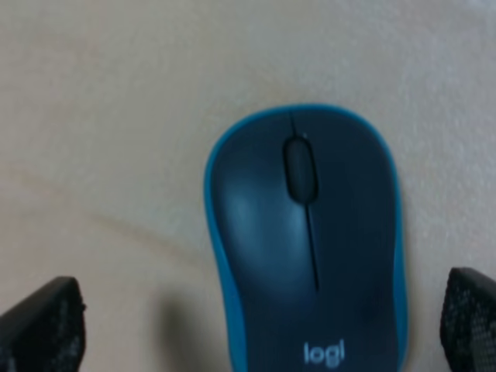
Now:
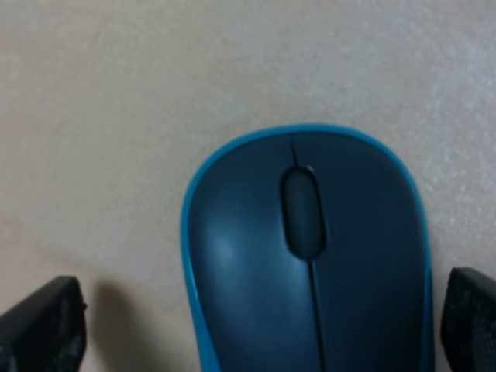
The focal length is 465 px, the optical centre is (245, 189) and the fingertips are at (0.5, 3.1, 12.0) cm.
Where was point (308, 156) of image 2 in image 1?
[304, 126]
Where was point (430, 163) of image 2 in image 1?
[402, 136]
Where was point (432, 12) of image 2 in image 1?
[401, 12]
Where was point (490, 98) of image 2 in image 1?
[449, 82]
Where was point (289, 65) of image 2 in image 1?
[288, 58]
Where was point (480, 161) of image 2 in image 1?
[443, 133]
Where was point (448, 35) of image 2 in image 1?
[414, 31]
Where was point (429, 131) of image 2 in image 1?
[401, 109]
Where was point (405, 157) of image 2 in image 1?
[382, 131]
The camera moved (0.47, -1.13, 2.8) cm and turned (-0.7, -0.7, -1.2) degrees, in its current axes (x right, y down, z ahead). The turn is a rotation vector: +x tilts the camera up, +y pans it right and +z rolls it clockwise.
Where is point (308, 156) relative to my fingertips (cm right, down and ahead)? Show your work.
Match in image 1: (304, 126)
Lens distortion: small
With the camera's turn undone = (304, 126) rotated by (0.7, 0.7, 1.2) degrees = (311, 121)
Parallax in y = 121 - 156 = -35 px
Pixels from centre = 121 - 189 = -68 px
Depth = (focal length * move down - pixels from centre * move ahead) / parallax = (465 * (-1.13) - (-68) * 2.8) / (-35) = (-525.45 - (-190.4)) / (-35) = -335.05 / (-35) = 9.6 cm
Right of the camera = (x - centre x) * depth / focal length = (308 - 245) * 9.6 / 465 = 1.3 cm
Down from the camera = (y - centre y) * depth / focal length = (156 - 189) * 9.6 / 465 = -0.7 cm
Offset = (right, down, depth) - fingertips = (1.3, -0.7, 9.6) - (0.5, 3.1, 12.0) = (0.8, -3.8, -2.4) cm
If I closed now, would that point be between the fingertips? no
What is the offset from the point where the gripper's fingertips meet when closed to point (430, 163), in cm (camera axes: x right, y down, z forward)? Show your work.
Match in image 1: (402, 136)
Lens distortion: small
With the camera's turn undone = (402, 136) rotated by (0.7, 0.7, 1.2) degrees = (410, 133)
Parallax in y = 133 - 163 = -30 px
Pixels from centre = 133 - 189 = -56 px
Depth = (focal length * move down - pixels from centre * move ahead) / parallax = (465 * (-1.13) - (-56) * 2.8) / (-30) = (-525.45 - (-156.8)) / (-30) = -368.65 / (-30) = 12.3 cm
Right of the camera = (x - centre x) * depth / focal length = (430 - 245) * 12.3 / 465 = 4.9 cm
Down from the camera = (y - centre y) * depth / focal length = (163 - 189) * 12.3 / 465 = -0.7 cm
Offset = (right, down, depth) - fingertips = (4.9, -0.7, 12.3) - (0.5, 3.1, 12.0) = (4.4, -3.8, 0.3) cm
If I closed now, would that point be between the fingertips? no
